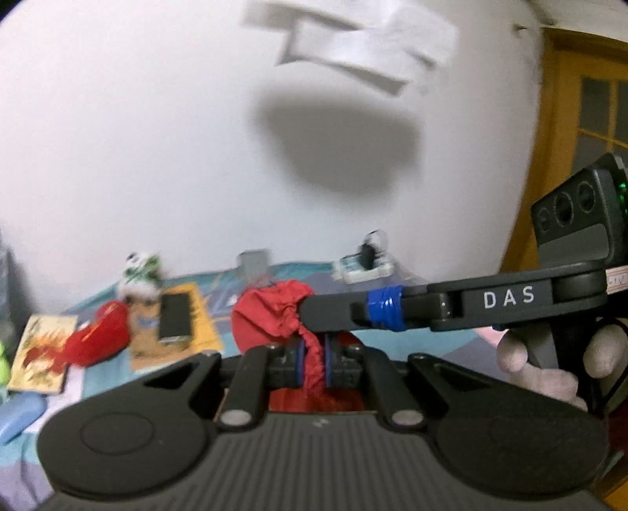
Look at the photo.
Find how much deeper the power strip seen at x=363, y=267 is than the red plush seen at x=98, y=338 in this image. [mm] Reply in plain English. It's 406 mm deeper.
In this picture, how far from the camera is the spot at pixel x=466, y=199? [mm] Reply in plain English. 1066 mm, roughly.
Quick one: depth of the spot at pixel x=458, y=96? [mm] Reply in plain English. The camera is 835 mm from the spot at pixel x=458, y=96.
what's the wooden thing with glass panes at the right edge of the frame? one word Door
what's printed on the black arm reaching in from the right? White letters "DAS"
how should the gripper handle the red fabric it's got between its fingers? Keep a firm grip on the bunched cloth and move slowly so it doesn't slip or snag on the other gripper.
